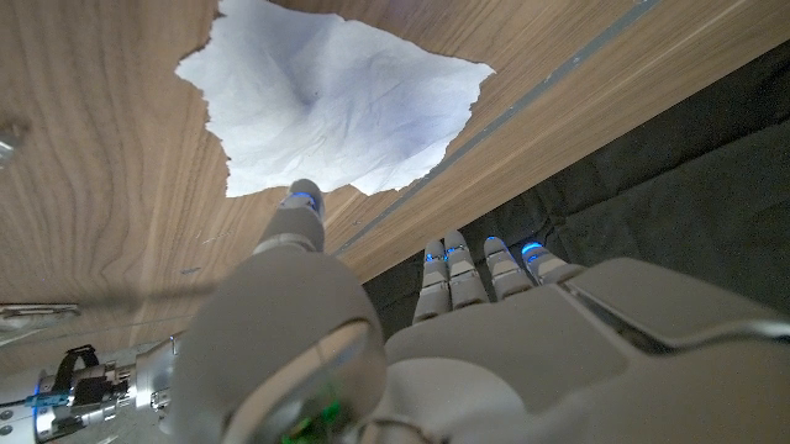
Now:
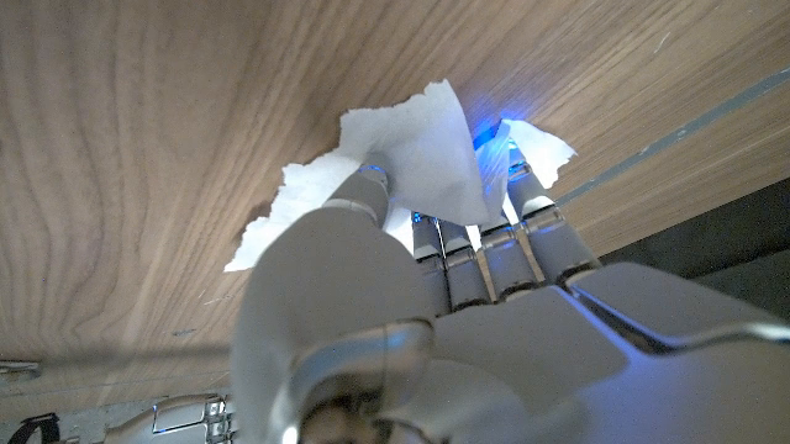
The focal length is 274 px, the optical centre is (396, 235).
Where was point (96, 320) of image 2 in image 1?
[119, 263]
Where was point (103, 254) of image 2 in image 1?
[116, 206]
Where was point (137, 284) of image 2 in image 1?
[145, 228]
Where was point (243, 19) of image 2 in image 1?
out of view
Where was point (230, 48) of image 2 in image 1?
out of view
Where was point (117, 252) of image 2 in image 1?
[127, 203]
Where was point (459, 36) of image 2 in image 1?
out of view
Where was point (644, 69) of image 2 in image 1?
out of view
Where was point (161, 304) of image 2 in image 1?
[166, 244]
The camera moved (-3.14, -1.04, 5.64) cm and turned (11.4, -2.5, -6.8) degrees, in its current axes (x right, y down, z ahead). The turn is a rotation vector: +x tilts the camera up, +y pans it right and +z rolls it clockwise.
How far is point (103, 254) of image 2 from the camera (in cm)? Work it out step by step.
Same point in image 1: (116, 206)
Lens distortion: small
With the camera's turn undone = (116, 206) rotated by (-11.4, 2.5, 6.8) degrees = (145, 230)
Parallax in x = 145 - 103 = 42 px
Pixels from centre = 145 - 396 = -251 px
Depth = (focal length * move right - pixels from centre * move ahead) / parallax = (274 * (-3.14) - (-251) * 5.64) / 42 = (-860.36 - (-1415.64)) / 42 = 555.28 / 42 = 13.2 cm
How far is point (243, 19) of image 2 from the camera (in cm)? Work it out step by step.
Same point in image 1: out of view, so can't triangulate
Estimated depth ≈ 7.2 cm
